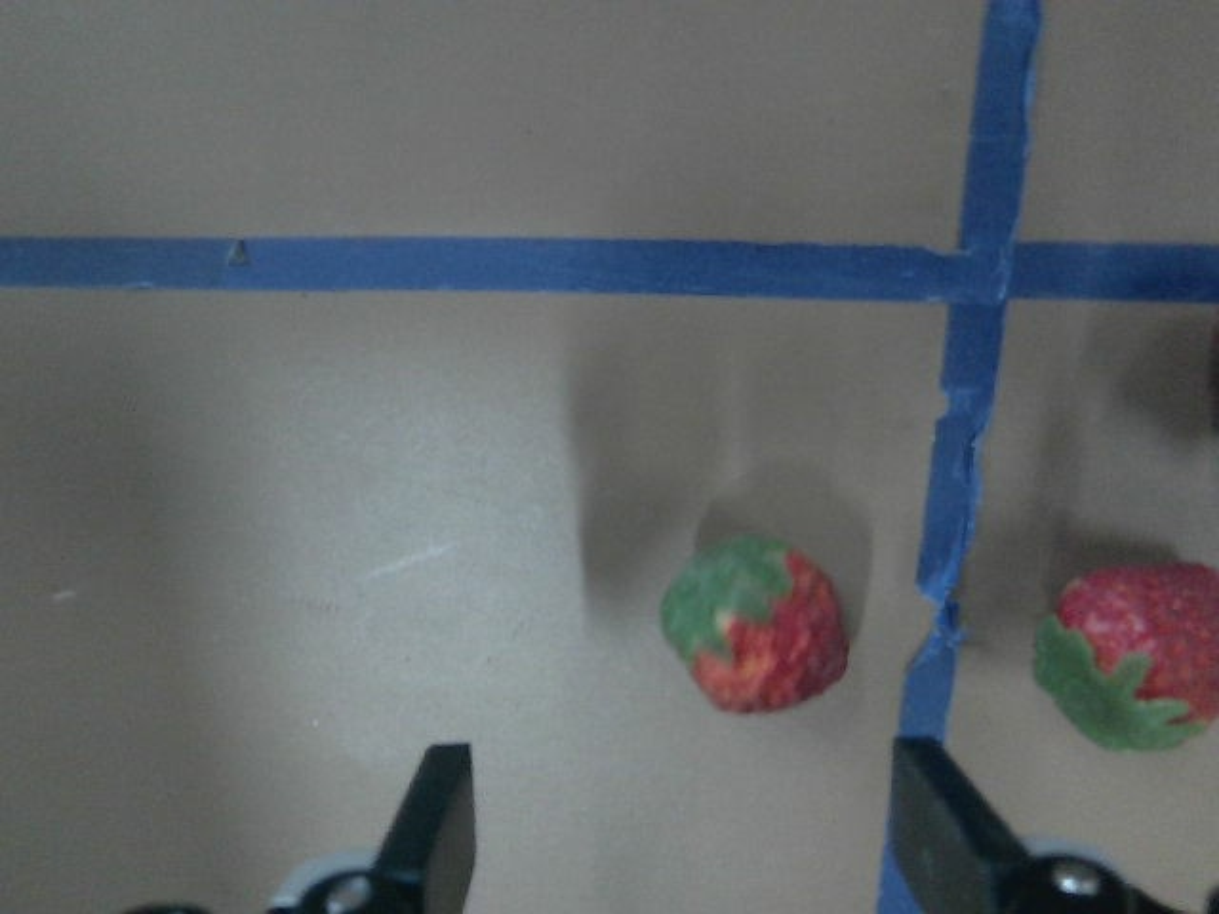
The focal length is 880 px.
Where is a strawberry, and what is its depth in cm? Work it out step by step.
Position in the image: (751, 617)
Endpoints: (719, 545), (791, 704)
Span in the image = sqrt((791 - 719)^2 + (704 - 545)^2) = 175 px
True span: about 3.1 cm
Depth = focal length * true span / span in the image = 880 * 3.1 / 175 = 15.6 cm
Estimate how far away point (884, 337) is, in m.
0.159
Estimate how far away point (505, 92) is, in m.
0.155
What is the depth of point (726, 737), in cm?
18.5
